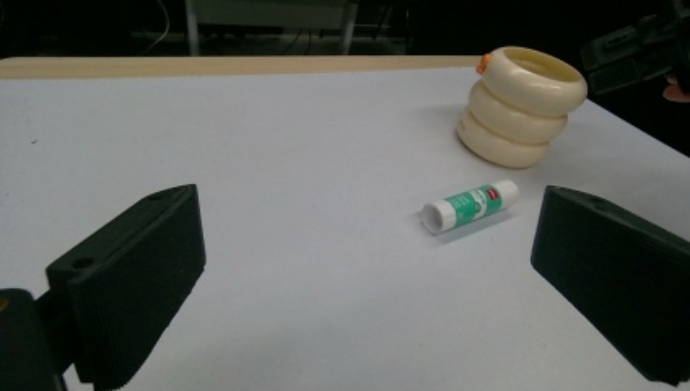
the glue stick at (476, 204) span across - 2.3 centimeters
